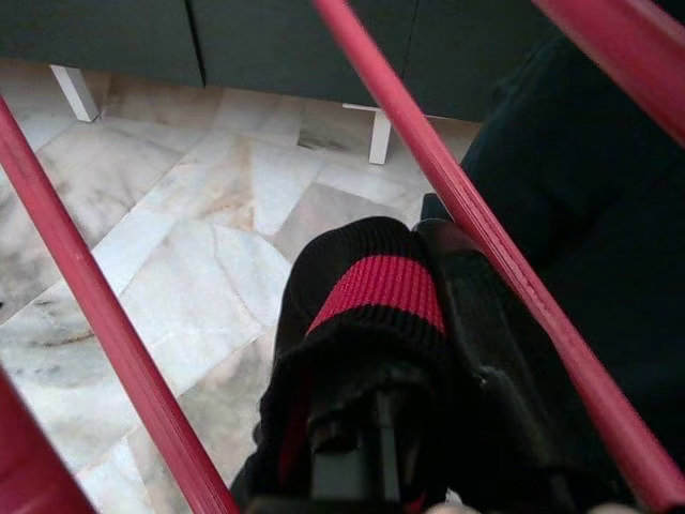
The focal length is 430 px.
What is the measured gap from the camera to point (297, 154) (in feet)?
3.429

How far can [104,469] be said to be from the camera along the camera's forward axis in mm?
662

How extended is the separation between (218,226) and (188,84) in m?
0.287

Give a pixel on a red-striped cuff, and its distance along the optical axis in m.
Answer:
(375, 289), 0.061 m

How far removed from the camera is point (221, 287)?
33.10 inches

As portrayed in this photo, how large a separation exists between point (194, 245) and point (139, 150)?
324 millimetres

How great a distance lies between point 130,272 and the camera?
849 millimetres

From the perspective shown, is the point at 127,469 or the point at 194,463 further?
the point at 127,469

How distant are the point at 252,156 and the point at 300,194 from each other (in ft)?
0.547

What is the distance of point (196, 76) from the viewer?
0.829m

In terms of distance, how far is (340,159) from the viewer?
3.431 ft

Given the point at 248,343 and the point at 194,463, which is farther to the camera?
the point at 248,343

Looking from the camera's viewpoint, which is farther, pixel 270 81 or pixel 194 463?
pixel 270 81

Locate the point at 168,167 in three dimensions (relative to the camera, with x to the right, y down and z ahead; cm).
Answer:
(-41.0, -20.1, 100.3)

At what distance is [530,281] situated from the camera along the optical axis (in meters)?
0.072

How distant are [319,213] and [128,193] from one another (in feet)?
1.397

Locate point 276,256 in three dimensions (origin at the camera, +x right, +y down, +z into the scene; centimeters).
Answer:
(-13.9, 0.5, 88.4)

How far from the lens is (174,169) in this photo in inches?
39.38
